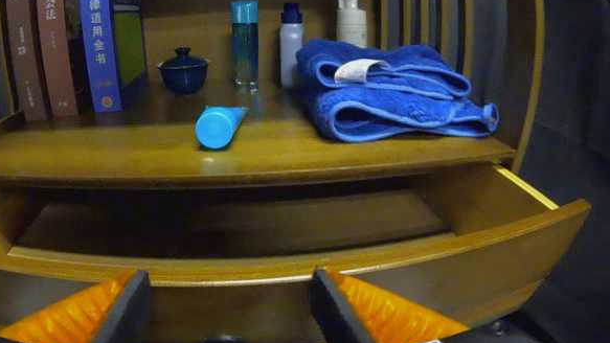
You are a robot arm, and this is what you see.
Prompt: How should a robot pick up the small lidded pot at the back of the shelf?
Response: Grip it gently around the body and keep it upright so the lid doesn't fall off.

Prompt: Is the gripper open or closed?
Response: It is open.

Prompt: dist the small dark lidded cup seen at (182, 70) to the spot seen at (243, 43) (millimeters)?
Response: approximately 98 millimeters

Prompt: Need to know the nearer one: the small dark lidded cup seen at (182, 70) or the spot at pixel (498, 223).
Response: the spot at pixel (498, 223)

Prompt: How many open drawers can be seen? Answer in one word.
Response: One

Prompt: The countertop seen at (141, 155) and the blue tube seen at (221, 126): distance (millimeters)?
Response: approximately 73 millimeters

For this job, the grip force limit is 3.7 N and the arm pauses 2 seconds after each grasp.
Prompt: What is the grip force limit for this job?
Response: 3.7 N

